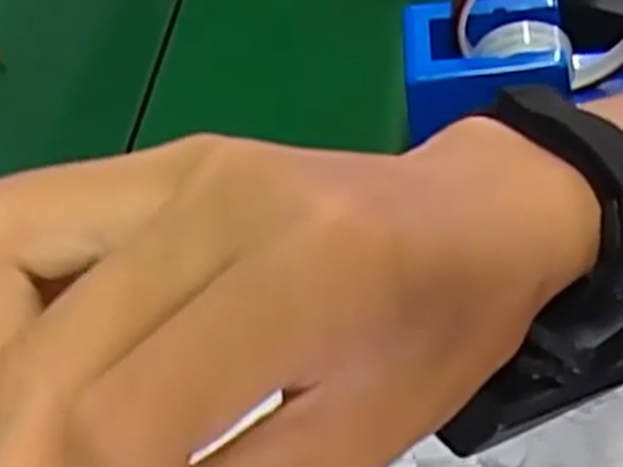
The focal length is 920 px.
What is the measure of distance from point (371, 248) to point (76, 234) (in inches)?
2.09

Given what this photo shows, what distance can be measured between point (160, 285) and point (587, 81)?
1.060 feet

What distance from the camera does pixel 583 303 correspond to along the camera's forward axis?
0.774 ft

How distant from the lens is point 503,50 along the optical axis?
0.396 meters

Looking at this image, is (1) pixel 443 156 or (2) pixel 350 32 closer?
(1) pixel 443 156

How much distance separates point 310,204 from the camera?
152 mm

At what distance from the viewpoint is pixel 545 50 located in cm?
39.2

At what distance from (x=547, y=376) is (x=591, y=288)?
1.03 inches

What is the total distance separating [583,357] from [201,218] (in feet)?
0.397

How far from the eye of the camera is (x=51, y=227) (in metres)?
0.164

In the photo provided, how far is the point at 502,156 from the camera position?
0.223m

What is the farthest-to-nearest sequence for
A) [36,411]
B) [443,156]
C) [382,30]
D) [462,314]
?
[382,30] → [443,156] → [462,314] → [36,411]

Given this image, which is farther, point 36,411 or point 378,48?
point 378,48

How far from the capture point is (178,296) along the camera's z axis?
6.02 inches

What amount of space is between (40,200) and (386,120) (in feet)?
1.522

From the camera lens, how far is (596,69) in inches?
16.60

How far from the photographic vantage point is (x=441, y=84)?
0.396m

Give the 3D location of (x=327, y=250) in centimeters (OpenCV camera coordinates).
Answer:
(0.3, 0.3, 14.7)

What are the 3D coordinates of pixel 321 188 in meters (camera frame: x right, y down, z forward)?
(0.002, -0.008, 0.159)

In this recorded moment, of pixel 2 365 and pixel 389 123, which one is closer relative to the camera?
pixel 2 365

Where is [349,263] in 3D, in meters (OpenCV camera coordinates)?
(0.006, 0.005, 0.149)

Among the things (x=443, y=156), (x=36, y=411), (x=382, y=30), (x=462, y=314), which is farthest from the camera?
(x=382, y=30)

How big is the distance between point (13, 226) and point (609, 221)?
14.0 cm
